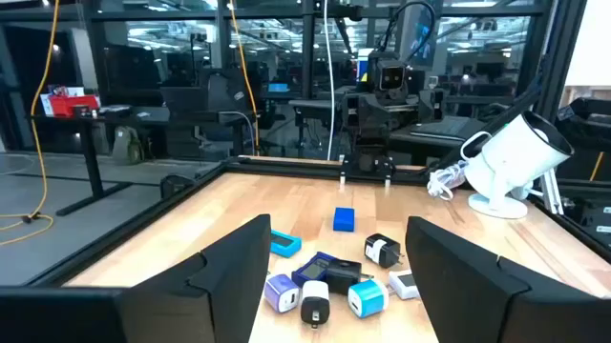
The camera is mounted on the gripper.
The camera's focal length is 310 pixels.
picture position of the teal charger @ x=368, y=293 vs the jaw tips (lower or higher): Lower
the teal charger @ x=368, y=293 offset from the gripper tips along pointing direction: 17.3 centimetres
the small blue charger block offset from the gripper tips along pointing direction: 39.3 centimetres
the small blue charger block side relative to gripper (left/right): Right
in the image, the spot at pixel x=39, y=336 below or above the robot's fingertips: Below
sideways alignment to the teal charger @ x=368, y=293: Right by 5.4 centimetres
